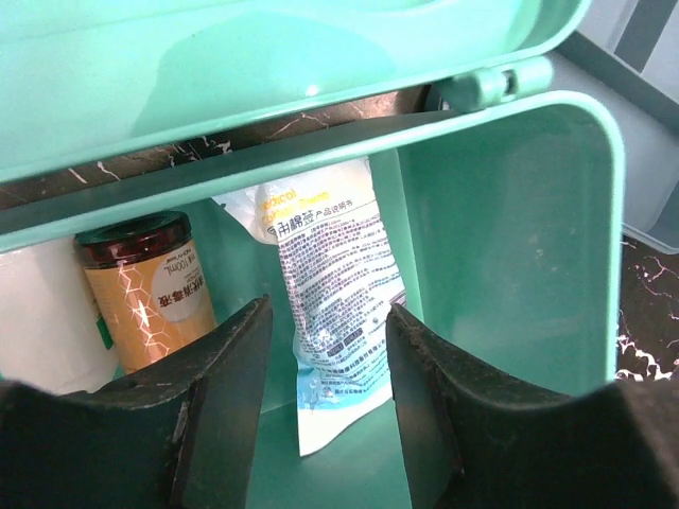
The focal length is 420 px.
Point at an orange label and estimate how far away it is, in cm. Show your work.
Location: (143, 292)
Endpoints: (107, 321), (204, 283)
Span in pixels = sqrt((204 - 107)**2 + (321 - 283)**2) = 104 px
Actual span ~ 4.0 cm
Depth = focal length * actual span / span in pixels = 420 * 4.0 / 104 = 16.2 cm
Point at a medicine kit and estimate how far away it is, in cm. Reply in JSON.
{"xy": [509, 244], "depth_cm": 15.1}
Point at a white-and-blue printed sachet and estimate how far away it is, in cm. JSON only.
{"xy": [334, 297], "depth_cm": 17.9}
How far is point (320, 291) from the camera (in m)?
0.175
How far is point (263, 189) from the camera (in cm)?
15.5
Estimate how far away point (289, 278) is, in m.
0.167
